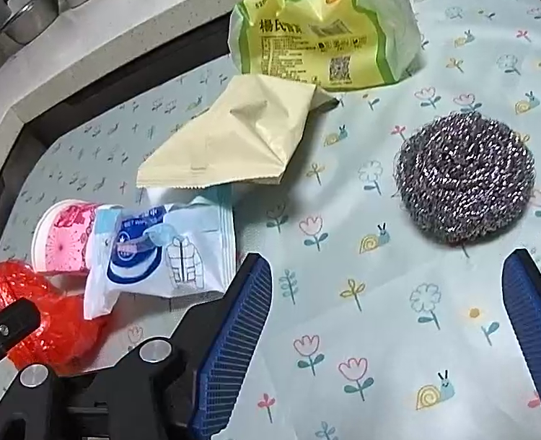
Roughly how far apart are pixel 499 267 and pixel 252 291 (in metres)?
0.150

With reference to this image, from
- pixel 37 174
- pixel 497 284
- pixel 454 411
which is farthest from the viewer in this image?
pixel 37 174

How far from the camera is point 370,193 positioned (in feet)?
0.897

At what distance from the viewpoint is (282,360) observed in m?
0.239

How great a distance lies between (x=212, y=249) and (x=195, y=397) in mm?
196

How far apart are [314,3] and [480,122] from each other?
16.5cm

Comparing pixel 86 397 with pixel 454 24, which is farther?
pixel 454 24

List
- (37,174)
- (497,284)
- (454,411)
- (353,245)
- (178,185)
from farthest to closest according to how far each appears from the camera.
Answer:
1. (37,174)
2. (178,185)
3. (353,245)
4. (497,284)
5. (454,411)

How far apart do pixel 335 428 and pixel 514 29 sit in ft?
1.036

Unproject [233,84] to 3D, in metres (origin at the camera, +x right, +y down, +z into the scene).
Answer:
(-0.029, -0.096, 0.316)

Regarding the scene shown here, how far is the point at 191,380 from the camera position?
0.083 m

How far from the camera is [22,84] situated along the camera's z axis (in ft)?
2.147

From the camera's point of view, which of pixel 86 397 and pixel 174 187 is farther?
pixel 174 187

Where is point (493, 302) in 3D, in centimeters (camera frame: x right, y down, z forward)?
(10.6, 4.3, 19.7)

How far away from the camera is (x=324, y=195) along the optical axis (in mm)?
290

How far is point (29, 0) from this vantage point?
3.014ft

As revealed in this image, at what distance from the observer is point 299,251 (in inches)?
10.83

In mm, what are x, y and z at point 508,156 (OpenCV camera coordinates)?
(120, -31, 203)

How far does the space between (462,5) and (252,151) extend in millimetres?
248

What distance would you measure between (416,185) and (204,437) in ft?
0.592

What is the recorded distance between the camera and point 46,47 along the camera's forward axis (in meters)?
0.730

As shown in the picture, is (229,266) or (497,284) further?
(229,266)

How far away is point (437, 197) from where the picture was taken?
21.2cm
